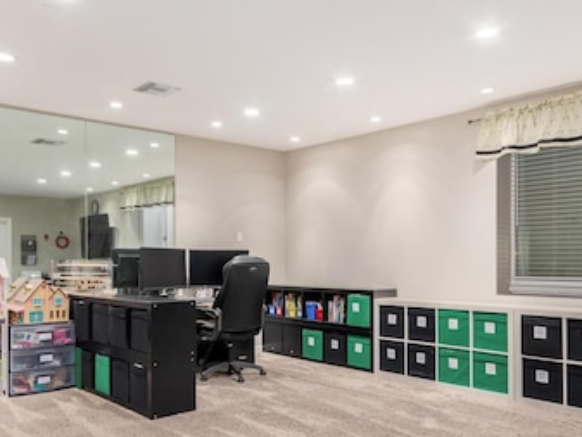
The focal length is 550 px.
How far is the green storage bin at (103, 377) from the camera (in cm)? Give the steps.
Opposite edges: (102, 354), (102, 395)
True size ≈ 35.5 cm
Size in pixels = 395 - 354 = 41 px
Depth = focal length * true size / size in pixels = 550 * 35.5 / 41 = 476.2 cm
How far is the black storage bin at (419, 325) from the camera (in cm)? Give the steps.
Opposite edges: (421, 307), (421, 341)
True size ≈ 32.9 cm
Size in pixels = 341 - 307 = 34 px
Depth = focal length * true size / size in pixels = 550 * 32.9 / 34 = 532.2 cm
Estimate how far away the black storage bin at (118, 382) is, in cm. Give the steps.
Opposite edges: (119, 359), (119, 404)
True size ≈ 36.1 cm
Size in pixels = 404 - 359 = 45 px
Depth = focal length * true size / size in pixels = 550 * 36.1 / 45 = 441.2 cm
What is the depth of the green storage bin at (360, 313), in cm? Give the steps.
Opposite edges: (359, 293), (359, 327)
True size ≈ 36.2 cm
Size in pixels = 327 - 293 = 34 px
Depth = focal length * true size / size in pixels = 550 * 36.2 / 34 = 585.6 cm
